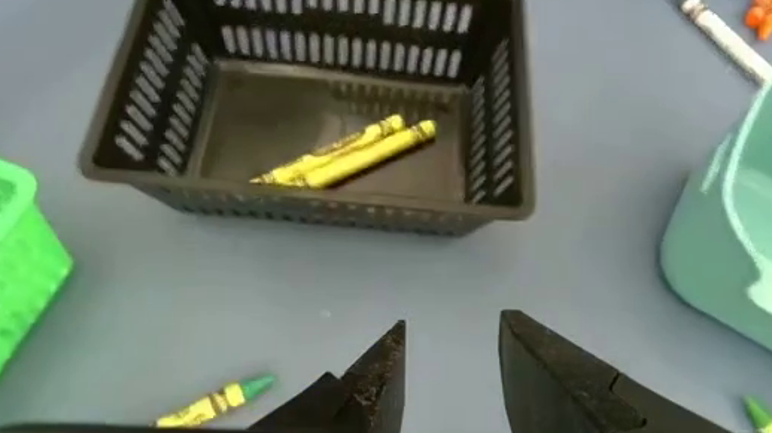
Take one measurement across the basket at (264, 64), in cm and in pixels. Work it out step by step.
True span ≈ 15.7 cm
Edge pixels: (101, 93), (530, 110)
Apparent span = √((530 − 101)² + (110 − 93)²) = 429 px
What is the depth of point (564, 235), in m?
0.227
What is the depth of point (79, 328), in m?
0.194
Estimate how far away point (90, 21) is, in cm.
24.9
